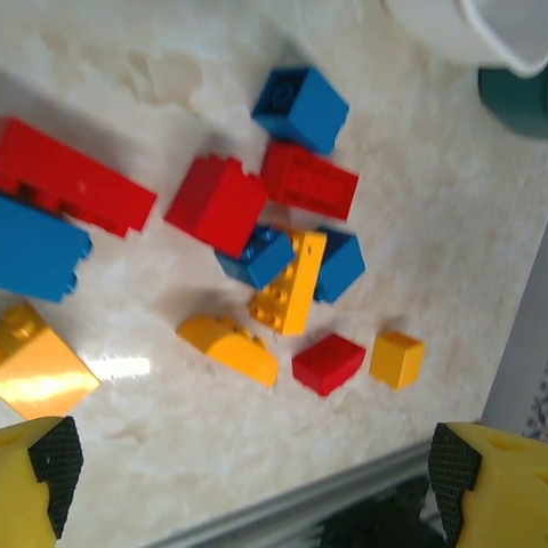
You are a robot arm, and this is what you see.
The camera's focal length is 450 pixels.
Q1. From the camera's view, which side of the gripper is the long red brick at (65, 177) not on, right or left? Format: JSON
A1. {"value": "right"}

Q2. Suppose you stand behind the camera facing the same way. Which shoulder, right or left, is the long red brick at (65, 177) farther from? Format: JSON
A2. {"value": "right"}

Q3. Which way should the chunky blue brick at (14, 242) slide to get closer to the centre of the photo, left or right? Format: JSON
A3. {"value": "right"}

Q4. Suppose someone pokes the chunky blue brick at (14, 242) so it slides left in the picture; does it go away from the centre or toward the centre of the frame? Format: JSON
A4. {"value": "away from the centre"}

